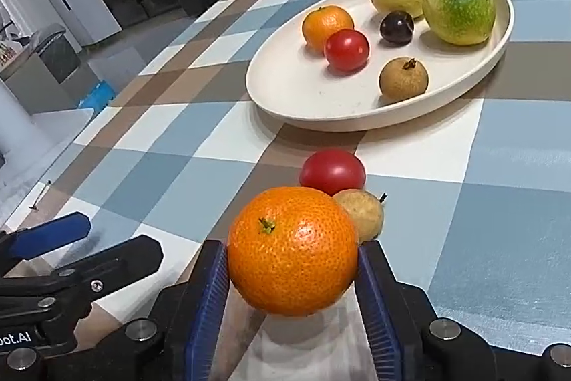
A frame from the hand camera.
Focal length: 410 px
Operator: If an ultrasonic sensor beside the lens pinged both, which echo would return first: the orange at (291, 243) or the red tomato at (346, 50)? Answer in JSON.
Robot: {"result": "the orange"}
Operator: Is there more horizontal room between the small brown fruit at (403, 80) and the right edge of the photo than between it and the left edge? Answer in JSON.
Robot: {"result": "no"}
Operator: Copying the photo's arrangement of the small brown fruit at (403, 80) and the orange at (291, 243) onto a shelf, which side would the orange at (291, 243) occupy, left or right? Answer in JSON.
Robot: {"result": "left"}
